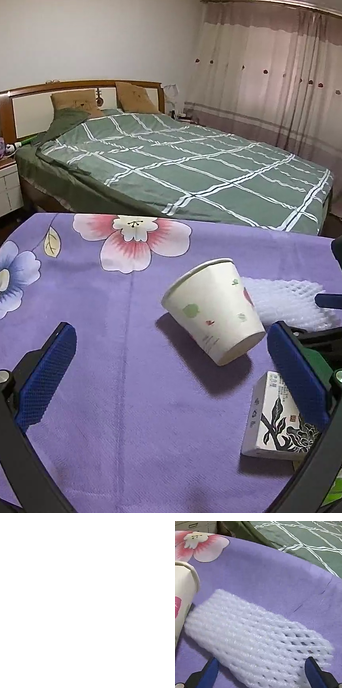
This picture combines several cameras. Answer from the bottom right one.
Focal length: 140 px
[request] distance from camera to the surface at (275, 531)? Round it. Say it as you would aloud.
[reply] seventy-four centimetres
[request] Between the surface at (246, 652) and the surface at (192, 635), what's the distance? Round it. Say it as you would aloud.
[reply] six centimetres
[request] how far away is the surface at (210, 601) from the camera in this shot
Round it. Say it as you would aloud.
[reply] fourteen centimetres
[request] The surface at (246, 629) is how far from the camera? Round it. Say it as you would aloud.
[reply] twelve centimetres
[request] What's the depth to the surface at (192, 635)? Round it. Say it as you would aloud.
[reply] twelve centimetres
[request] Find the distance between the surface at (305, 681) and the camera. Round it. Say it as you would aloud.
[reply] ten centimetres
